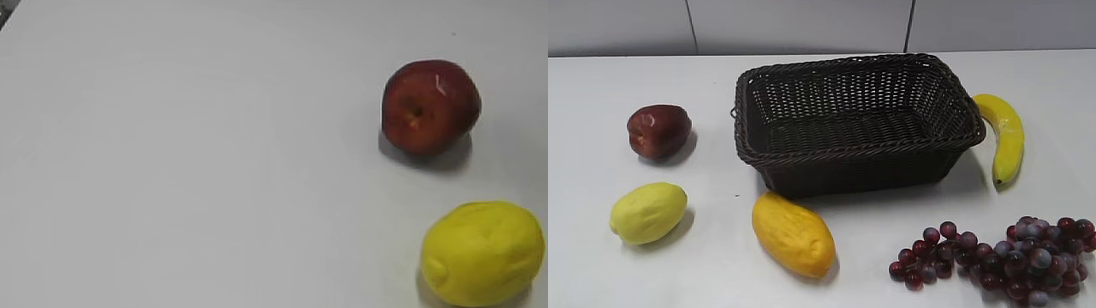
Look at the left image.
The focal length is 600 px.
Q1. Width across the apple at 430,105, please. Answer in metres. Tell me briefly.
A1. I'd put it at 0.066 m.

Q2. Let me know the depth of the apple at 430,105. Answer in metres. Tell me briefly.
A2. About 0.416 m from the camera.

